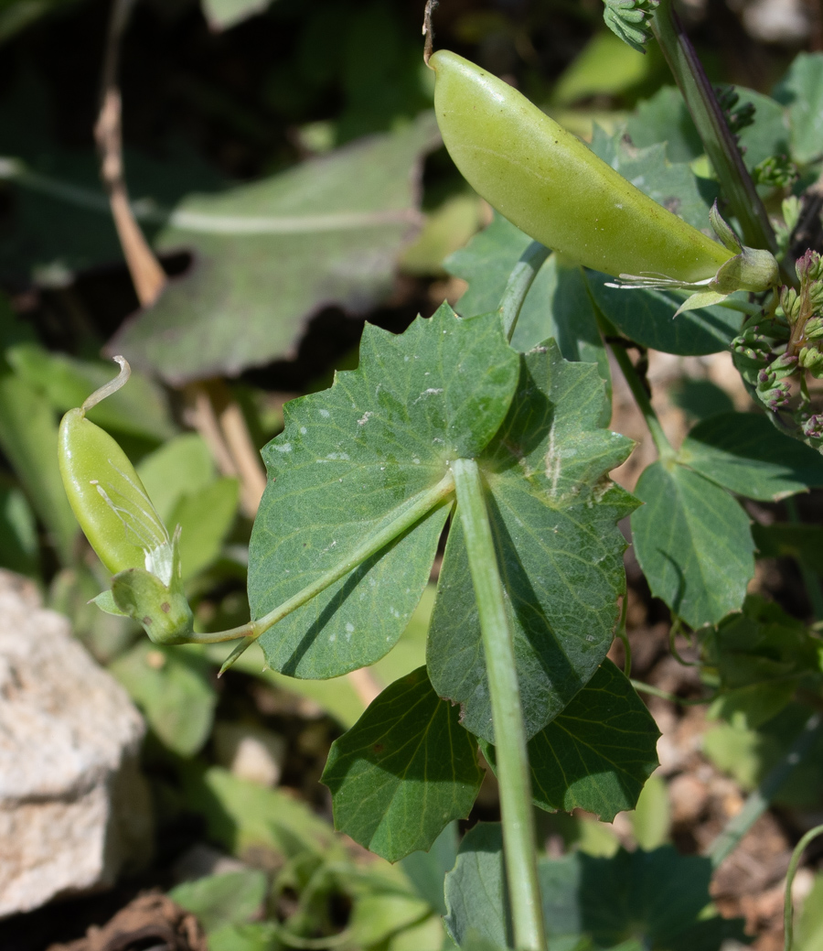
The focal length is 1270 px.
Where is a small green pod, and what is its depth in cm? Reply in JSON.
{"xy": [560, 181], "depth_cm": 13.0}
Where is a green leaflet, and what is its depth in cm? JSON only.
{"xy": [540, 545], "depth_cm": 13.6}
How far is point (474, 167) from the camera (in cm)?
13.3
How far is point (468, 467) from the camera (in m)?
0.133
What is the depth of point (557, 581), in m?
0.135
